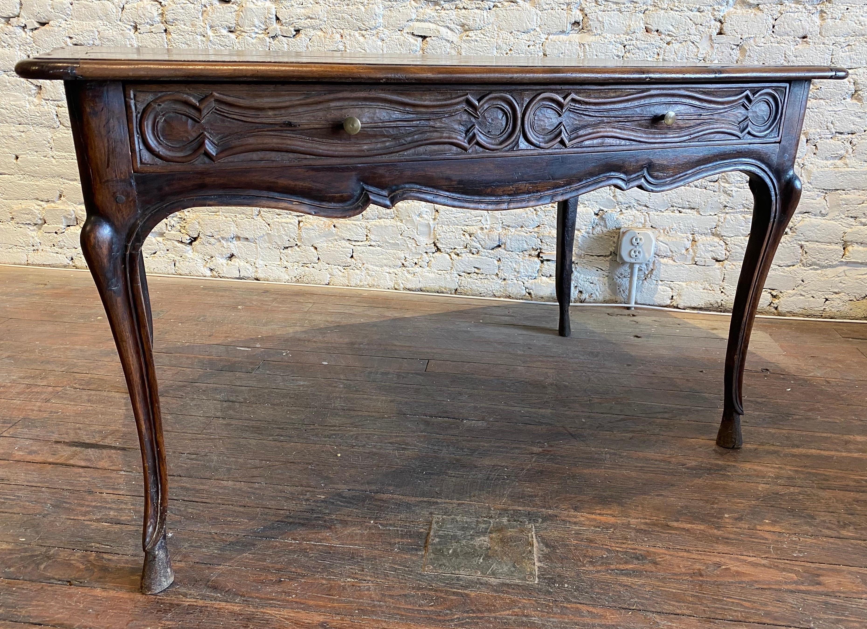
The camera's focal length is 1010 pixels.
At its longest, the drawer front at (433, 121) measures roughly 1.15 metres.
The z-distance from the camera to the table top at (379, 64) is 1.74 metres.
The real-world length of the table top at (379, 64) comes to approximately 1.42 metres.
Straight-line distance, the table top at (379, 64) to the drawer front at (433, 121): 0.14 metres.
From the viewpoint of this photo, the drawer front at (433, 121) is 1.79 metres away.
